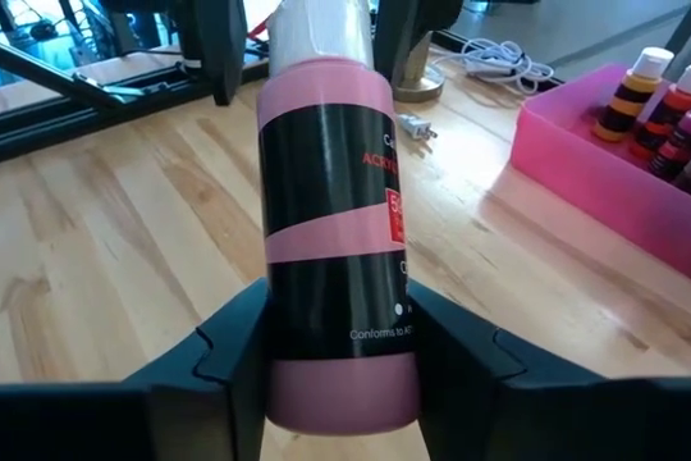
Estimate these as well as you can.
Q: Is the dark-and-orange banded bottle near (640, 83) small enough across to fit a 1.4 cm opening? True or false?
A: False
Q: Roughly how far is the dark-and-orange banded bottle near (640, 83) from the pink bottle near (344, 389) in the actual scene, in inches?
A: 21.1
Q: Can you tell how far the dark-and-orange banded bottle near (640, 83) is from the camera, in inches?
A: 17.3
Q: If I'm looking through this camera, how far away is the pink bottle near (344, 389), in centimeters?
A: 7.6
